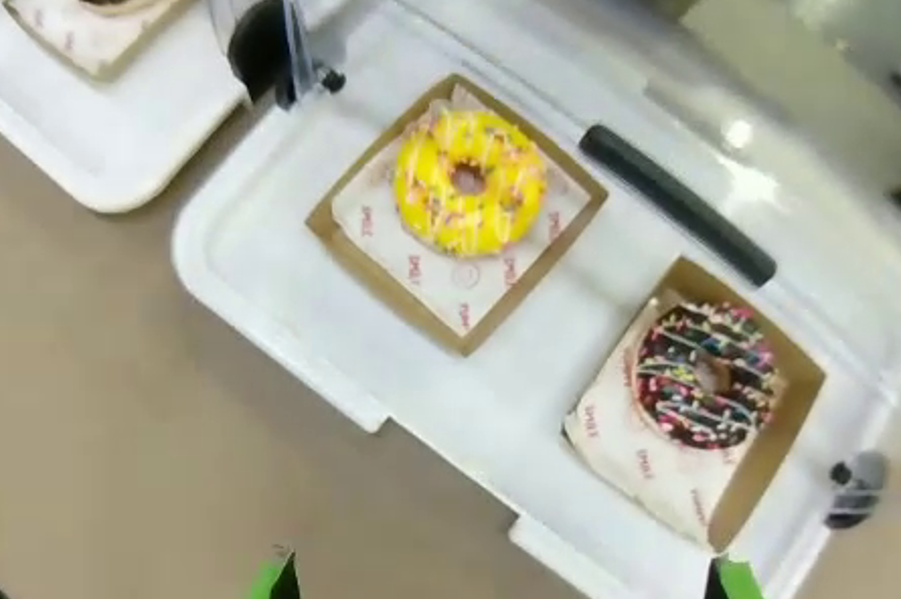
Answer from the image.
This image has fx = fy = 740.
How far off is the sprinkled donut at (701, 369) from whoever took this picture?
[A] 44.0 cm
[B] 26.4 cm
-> [A]
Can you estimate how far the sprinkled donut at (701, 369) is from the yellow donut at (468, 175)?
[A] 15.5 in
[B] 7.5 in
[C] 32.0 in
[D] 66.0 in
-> [B]
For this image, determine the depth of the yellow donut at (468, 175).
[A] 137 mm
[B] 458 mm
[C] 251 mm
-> [B]
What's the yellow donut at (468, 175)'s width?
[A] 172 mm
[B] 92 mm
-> [B]
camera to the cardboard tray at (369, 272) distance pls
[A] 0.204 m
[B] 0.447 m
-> [B]
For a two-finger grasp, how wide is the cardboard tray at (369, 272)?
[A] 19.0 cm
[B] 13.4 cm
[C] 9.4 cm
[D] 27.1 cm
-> [B]
